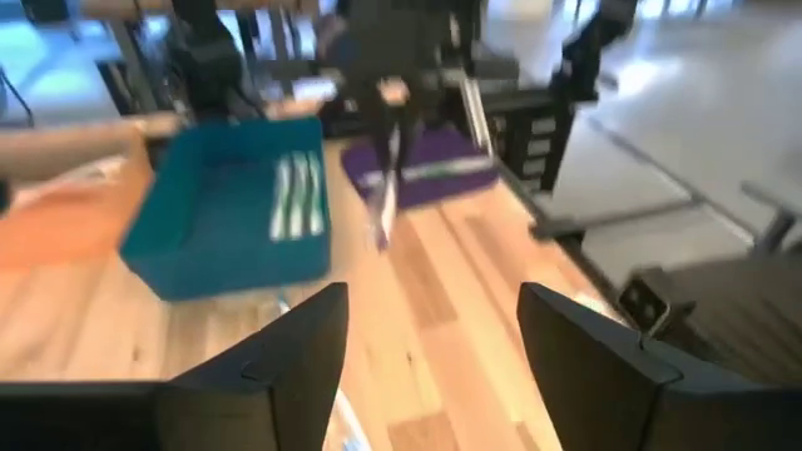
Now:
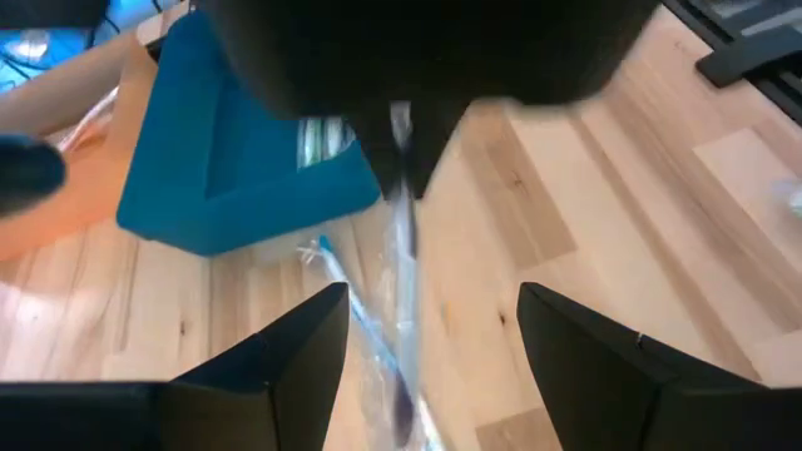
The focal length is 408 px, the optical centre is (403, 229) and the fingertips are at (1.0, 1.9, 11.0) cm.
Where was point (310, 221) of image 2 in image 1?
[270, 281]
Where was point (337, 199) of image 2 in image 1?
[296, 267]
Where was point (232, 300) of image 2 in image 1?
[190, 336]
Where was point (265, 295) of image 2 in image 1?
[222, 334]
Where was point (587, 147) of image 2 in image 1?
[467, 261]
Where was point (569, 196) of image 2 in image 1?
[455, 288]
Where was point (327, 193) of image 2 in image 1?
[294, 260]
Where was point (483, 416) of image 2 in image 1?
[393, 419]
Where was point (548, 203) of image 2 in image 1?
[442, 291]
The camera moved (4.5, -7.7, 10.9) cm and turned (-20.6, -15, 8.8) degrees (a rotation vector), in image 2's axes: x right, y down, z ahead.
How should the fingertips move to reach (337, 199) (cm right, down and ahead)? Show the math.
Same point in image 1: (296, 267)
Lens distortion: small
With the camera's turn undone = (296, 267) rotated by (20.6, 15, -8.8) degrees = (400, 126)
Disparity in y = 126 - 199 = -73 px
Pixels from centre = 126 - 229 = -103 px
Depth = (focal length × move down - pixels from centre × move ahead) / disparity = (408 × (-7.7) - (-103) × 10.9) / (-73) = (-3141.6 - (-1122.7)) / (-73) = -2018.9 / (-73) = 27.7 cm
Right of the camera = (x - centre x) × depth / focal length = (337 - 403) × 27.7 / 408 = -4.5 cm
Down from the camera = (y - centre y) × depth / focal length = (199 - 229) × 27.7 / 408 = -2.0 cm
Offset = (right, down, depth) - fingertips = (-4.5, -2.0, 27.7) - (1.0, 1.9, 11.0) = (-5.5, -3.9, 16.7) cm
Between the fingers? no
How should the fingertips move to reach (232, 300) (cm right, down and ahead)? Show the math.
Same point in image 1: (190, 336)
Lens distortion: small
With the camera's turn undone = (190, 336) rotated by (20.6, 15, -8.8) degrees = (323, 204)
Disparity in y = 204 - 300 = -96 px
Pixels from centre = 204 - 229 = -25 px
Depth = (focal length × move down - pixels from centre × move ahead) / disparity = (408 × (-7.7) - (-25) × 10.9) / (-96) = (-3141.6 - (-272.5)) / (-96) = -2869.1 / (-96) = 29.9 cm
Right of the camera = (x - centre x) × depth / focal length = (232 - 403) × 29.9 / 408 = -12.5 cm
Down from the camera = (y - centre y) × depth / focal length = (300 - 229) × 29.9 / 408 = 5.2 cm
Offset = (right, down, depth) - fingertips = (-12.5, 5.2, 29.9) - (1.0, 1.9, 11.0) = (-13.5, 3.3, 18.9) cm
Between the fingers? no
